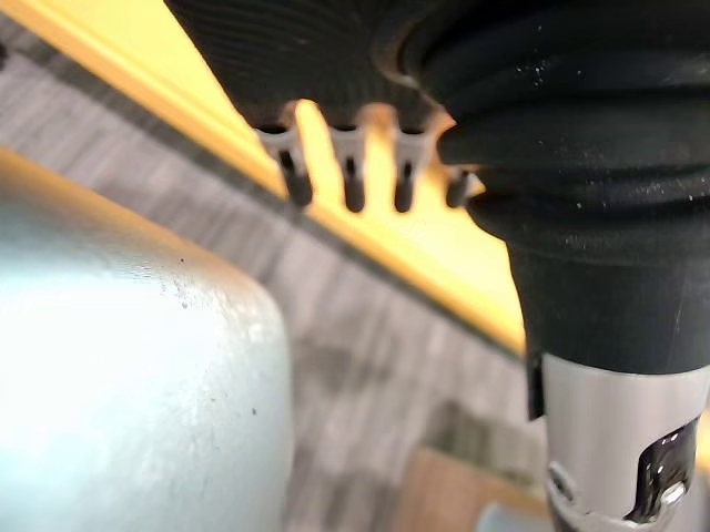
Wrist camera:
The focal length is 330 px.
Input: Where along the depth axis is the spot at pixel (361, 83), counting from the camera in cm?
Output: 6.9 centimetres
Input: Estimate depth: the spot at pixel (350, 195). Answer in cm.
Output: 15.1 centimetres
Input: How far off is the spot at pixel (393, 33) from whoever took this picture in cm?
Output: 5.4 centimetres
